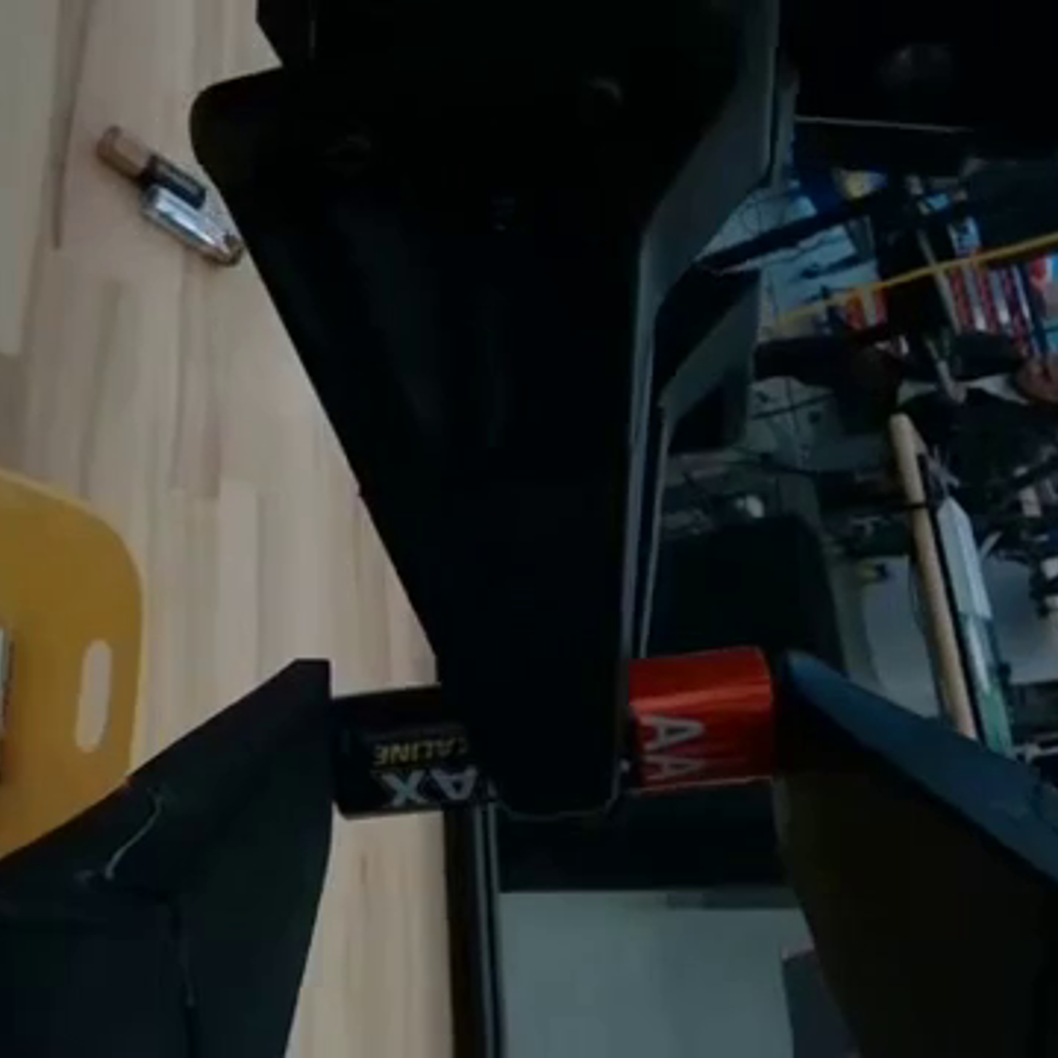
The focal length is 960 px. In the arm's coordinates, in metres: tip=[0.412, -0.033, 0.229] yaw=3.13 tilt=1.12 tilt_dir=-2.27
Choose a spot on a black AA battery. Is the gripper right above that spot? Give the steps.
Black AA battery: pixel (404, 762)
Where the gripper would land: (541, 700)
Offset right in the image ≈ -0.017 m
Offset up in the image ≈ -0.008 m
Image right, in the arm's axes = (cos(yaw), sin(yaw)) = (cos(3.13), sin(3.13)) = (-1.000, 0.012)
Image up, in the arm's axes = (-sin(yaw), cos(yaw)) = (-0.012, -1.000)
Move = offset right · image right + offset up · image up = -0.017 · (-1.000, 0.012) + (-0.008) · (-0.012, -1.000) = (0.017, 0.008) m
New position = tip + move = (0.412, -0.033) + (0.017, 0.008) = (0.429, -0.025) m
Length of the move = √(0.017² + 0.008²) = 0.019 m
Lined up (within 0.02 m)? 0.019 < 0.02, so yes
